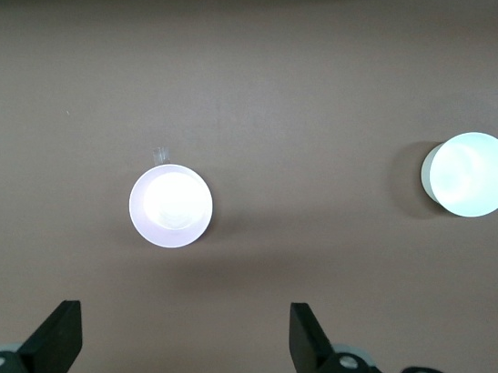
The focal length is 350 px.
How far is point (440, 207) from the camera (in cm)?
53.5
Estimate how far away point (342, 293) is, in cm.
54.2
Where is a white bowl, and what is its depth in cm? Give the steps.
Position in the image: (171, 201)
Endpoints: (141, 176), (200, 235)
Span in pixels = sqrt((200 - 141)^2 + (235 - 176)^2) = 83 px
Actual span ≈ 12.2 cm
Depth = focal length * actual span / span in pixels = 350 * 12.2 / 83 = 51.4 cm
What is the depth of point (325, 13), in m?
0.53
